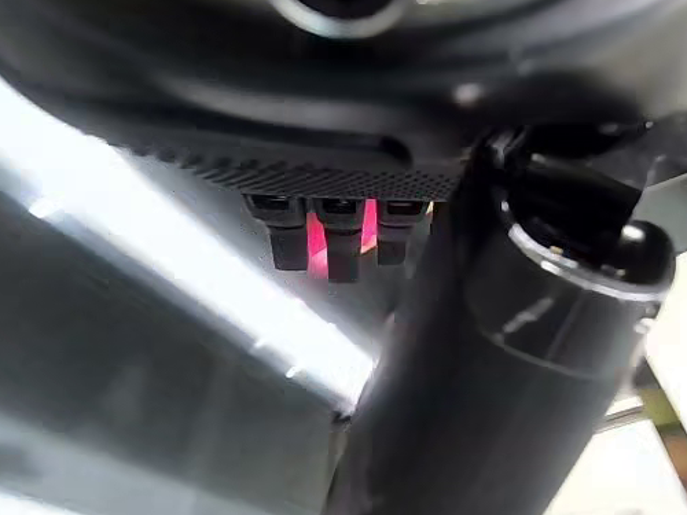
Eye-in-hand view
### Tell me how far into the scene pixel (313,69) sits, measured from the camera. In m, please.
around 0.05 m

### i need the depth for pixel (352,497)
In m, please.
around 0.08 m

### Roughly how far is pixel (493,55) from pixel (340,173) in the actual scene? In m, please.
around 0.03 m

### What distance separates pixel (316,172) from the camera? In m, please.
around 0.07 m

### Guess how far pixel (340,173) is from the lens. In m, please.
around 0.07 m

